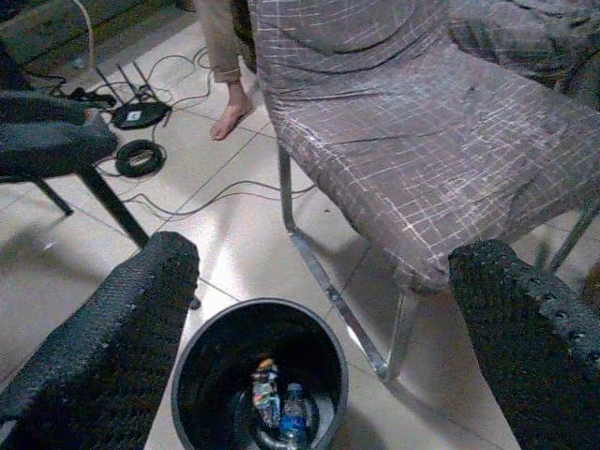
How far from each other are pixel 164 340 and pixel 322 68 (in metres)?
0.603

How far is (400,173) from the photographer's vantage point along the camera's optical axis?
1.550ft

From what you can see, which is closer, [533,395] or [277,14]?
[533,395]

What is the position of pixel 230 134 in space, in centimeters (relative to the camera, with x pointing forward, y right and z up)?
(121.3, -22.5, 27.9)

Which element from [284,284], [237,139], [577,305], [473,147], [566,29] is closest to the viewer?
[577,305]

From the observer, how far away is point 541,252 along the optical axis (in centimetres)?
82.1

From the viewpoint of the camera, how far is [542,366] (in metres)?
0.067

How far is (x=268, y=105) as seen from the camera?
0.637m

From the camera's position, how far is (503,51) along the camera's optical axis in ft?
2.204

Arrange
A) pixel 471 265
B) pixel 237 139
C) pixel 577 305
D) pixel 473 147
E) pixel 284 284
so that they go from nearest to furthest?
pixel 577 305, pixel 471 265, pixel 473 147, pixel 284 284, pixel 237 139

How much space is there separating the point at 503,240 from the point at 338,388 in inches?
11.80

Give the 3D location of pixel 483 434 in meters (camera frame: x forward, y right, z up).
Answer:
(0.642, 0.313, -0.364)

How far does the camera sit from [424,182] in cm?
45.9

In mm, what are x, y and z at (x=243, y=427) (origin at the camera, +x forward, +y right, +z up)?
(663, -100, -362)

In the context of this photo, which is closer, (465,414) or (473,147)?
(473,147)

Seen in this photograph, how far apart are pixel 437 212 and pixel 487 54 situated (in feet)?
1.455

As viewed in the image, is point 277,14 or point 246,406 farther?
point 246,406

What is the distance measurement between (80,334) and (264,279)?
0.825 metres

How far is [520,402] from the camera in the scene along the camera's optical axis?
0.074m

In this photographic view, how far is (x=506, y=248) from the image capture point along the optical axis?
0.088 metres

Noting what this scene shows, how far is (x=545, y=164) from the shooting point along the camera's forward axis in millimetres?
455

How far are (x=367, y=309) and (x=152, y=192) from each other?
0.704 m

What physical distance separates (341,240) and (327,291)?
142 mm
